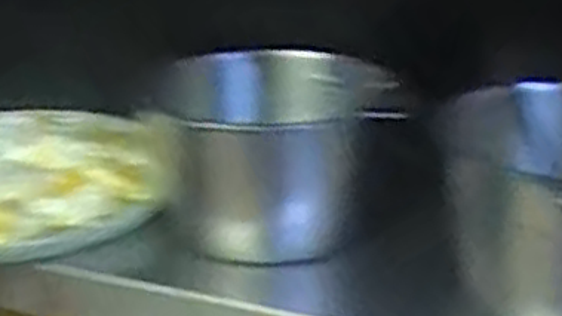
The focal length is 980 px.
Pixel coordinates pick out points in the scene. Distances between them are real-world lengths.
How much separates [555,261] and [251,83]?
251mm

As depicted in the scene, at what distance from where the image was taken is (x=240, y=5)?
0.777 meters

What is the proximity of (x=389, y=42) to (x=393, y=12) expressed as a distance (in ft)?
0.126

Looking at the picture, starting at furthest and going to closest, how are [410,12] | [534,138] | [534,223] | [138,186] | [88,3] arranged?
[410,12] → [88,3] → [138,186] → [534,138] → [534,223]

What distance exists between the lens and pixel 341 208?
60.9 cm

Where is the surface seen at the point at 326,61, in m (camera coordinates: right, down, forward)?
(0.032, -0.068, 0.690)

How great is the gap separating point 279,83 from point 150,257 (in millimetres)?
154

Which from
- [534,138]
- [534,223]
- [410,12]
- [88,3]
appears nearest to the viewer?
[534,223]

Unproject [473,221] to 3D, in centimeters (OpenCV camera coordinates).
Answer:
(10.9, 3.6, 55.7)

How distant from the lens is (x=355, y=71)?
68.5 cm

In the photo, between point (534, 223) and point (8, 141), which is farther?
point (8, 141)

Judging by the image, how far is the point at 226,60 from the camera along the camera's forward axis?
2.264 feet

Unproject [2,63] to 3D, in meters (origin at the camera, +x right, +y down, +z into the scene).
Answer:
(-0.235, -0.080, 0.819)

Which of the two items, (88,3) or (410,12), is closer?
(88,3)

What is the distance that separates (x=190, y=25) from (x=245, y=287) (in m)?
0.263

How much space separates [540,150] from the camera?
1.940 ft

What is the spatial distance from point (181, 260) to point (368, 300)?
0.401 feet

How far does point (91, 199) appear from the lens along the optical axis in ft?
2.151

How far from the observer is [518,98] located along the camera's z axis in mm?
609

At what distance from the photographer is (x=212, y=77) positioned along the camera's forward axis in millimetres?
696

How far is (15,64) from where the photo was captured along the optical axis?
79.0 cm

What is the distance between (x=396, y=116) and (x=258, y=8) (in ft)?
0.780
